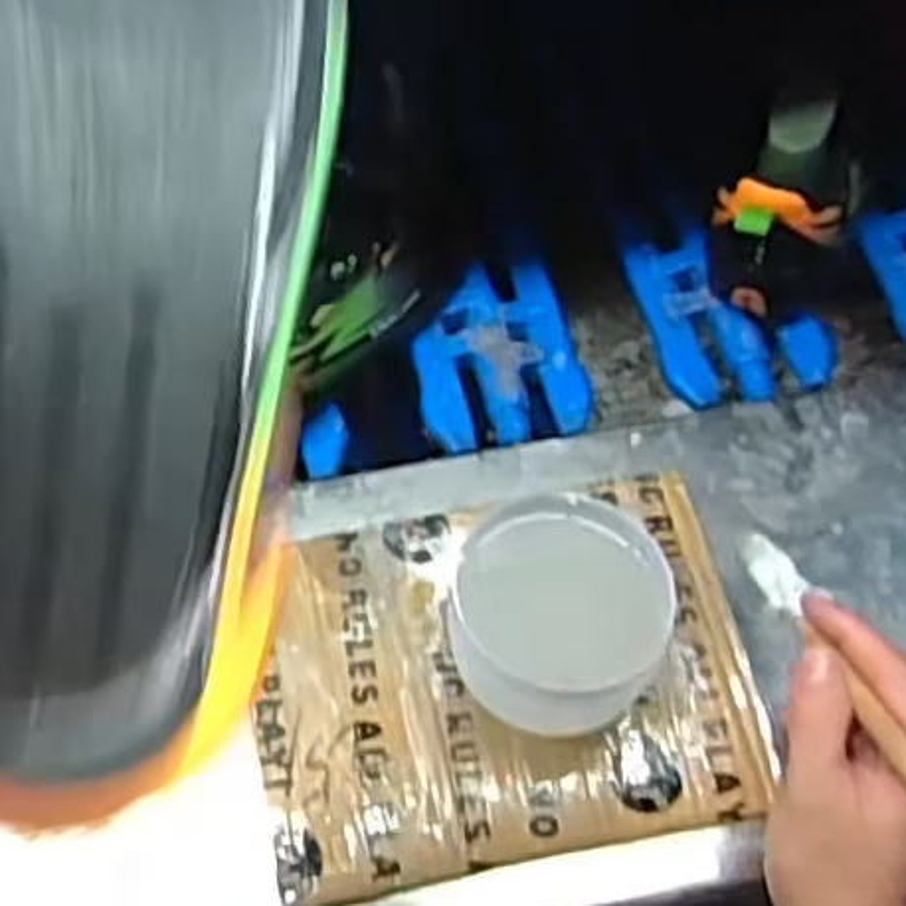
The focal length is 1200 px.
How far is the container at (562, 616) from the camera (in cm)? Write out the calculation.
Endpoints: (562, 493), (562, 740)
True size ≈ 11.1 cm
Size in pixels = 740 - 493 = 247 px
Depth = focal length × true size / size in pixels = 1200 × 11.1 / 247 = 53.9 cm
